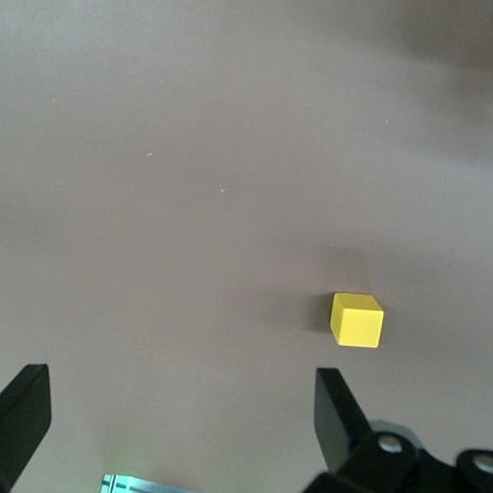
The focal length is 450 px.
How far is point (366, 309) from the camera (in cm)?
55.1
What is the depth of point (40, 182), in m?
0.570
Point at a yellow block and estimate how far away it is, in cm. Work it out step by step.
Pixel: (358, 319)
Opposite edges: (354, 347), (358, 293)
Apparent size = sqrt((358 - 354)^2 + (347 - 293)^2) = 54 px
Physical size ≈ 6.7 cm
Depth = focal length * physical size / apparent size = 450 * 6.7 / 54 = 55.8 cm
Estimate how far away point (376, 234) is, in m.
0.570
